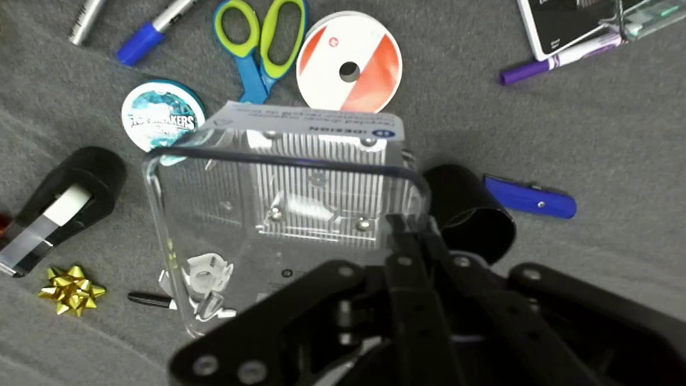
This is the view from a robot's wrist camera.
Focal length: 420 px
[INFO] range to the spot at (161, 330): 57.7 centimetres
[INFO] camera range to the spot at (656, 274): 62.7 centimetres
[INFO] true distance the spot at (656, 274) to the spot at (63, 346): 85.6 centimetres
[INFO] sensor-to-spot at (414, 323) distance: 9.1 centimetres
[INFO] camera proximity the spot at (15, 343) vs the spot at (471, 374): the spot at (471, 374)
